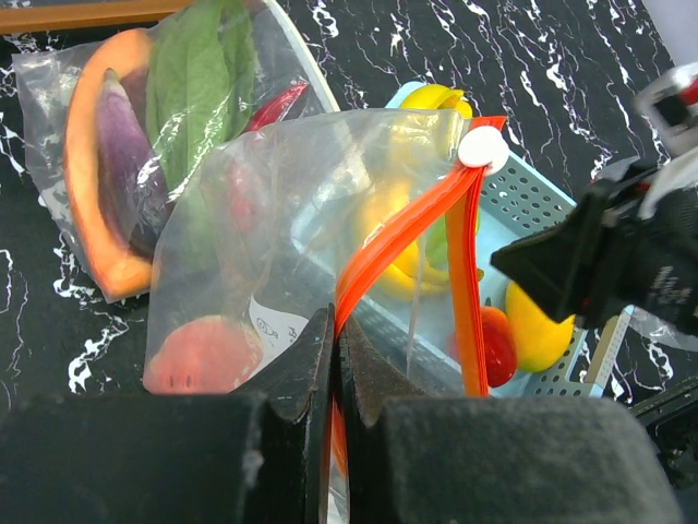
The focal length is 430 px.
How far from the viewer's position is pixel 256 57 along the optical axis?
39.4 cm

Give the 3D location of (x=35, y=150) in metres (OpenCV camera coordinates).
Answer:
(-0.269, -0.101, 0.371)

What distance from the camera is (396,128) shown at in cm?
16.9

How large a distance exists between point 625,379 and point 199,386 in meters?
0.46

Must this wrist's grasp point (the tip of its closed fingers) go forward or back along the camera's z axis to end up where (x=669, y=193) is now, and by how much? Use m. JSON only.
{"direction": "forward", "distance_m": 0.081}

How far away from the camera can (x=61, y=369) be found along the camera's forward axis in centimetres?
33.7

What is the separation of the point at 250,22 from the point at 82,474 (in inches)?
17.93

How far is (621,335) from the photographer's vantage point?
387mm

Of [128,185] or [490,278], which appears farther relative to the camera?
[490,278]

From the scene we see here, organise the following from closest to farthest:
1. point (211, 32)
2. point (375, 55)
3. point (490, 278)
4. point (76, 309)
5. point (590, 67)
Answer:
point (76, 309)
point (211, 32)
point (490, 278)
point (375, 55)
point (590, 67)

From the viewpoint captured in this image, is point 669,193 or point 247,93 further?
point 247,93

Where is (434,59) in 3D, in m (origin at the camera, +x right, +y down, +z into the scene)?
(0.115, -0.252, 0.522)

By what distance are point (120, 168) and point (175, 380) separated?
0.17 metres

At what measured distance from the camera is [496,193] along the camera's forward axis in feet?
1.51

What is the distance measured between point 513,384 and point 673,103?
297 millimetres

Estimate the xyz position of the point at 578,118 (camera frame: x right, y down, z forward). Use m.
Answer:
(0.315, -0.194, 0.560)

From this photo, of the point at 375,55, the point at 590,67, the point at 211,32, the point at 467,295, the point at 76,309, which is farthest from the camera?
the point at 590,67

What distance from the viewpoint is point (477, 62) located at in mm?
538

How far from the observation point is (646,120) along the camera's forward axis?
59.5 centimetres

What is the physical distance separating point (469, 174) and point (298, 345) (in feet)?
0.28

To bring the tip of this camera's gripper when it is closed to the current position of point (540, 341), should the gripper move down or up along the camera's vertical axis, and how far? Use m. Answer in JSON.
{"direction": "down", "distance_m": 0.052}

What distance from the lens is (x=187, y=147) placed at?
13.78 inches

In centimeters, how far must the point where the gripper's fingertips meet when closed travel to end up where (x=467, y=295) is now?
6.0

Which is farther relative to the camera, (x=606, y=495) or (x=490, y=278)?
(x=490, y=278)

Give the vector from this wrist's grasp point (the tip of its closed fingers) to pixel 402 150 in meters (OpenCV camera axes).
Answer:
(0.026, -0.063, 0.015)

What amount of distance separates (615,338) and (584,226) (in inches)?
7.36

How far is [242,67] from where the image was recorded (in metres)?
0.38
